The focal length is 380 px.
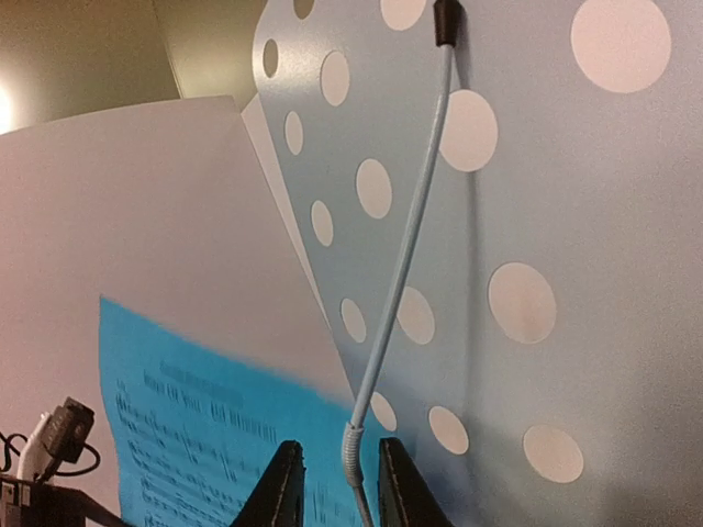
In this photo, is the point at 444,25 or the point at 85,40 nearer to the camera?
the point at 444,25

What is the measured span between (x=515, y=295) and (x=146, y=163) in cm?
62.4

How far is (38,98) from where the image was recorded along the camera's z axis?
714 mm

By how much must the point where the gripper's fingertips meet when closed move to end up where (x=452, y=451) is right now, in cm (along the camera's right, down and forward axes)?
(3.9, 1.5, 2.7)

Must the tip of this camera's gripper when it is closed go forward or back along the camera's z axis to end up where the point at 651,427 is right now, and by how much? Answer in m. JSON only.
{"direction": "back", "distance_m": 0.036}

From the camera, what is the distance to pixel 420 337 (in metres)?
0.122

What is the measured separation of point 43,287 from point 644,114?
1.987 feet

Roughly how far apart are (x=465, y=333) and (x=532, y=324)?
2.4cm

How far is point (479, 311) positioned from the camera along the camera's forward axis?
3.82 inches

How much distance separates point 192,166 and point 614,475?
67.4 cm

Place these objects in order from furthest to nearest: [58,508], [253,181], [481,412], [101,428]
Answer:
[253,181] → [101,428] → [58,508] → [481,412]

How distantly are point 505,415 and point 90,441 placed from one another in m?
0.549

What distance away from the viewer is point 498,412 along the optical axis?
0.323ft

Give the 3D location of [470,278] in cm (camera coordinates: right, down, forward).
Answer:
(3.4, 0.4, 9.7)

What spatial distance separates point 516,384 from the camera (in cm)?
9.1

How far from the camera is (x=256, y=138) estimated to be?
0.691 m

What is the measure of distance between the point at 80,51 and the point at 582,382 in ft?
4.220

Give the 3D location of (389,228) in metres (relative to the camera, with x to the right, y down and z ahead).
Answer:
(0.015, -0.011, 0.120)

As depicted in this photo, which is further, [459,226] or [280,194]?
[280,194]

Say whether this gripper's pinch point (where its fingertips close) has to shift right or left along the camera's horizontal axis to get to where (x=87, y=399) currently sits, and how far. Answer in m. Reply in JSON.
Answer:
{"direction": "left", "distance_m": 0.357}

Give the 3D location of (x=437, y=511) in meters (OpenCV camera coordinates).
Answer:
(0.018, 0.047, 0.060)

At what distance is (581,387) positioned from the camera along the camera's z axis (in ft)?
0.241

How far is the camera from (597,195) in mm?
61

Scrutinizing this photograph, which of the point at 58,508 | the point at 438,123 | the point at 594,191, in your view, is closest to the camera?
the point at 594,191

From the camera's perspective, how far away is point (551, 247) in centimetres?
7.4

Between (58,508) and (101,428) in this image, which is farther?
(101,428)

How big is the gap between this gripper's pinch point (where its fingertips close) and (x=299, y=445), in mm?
14
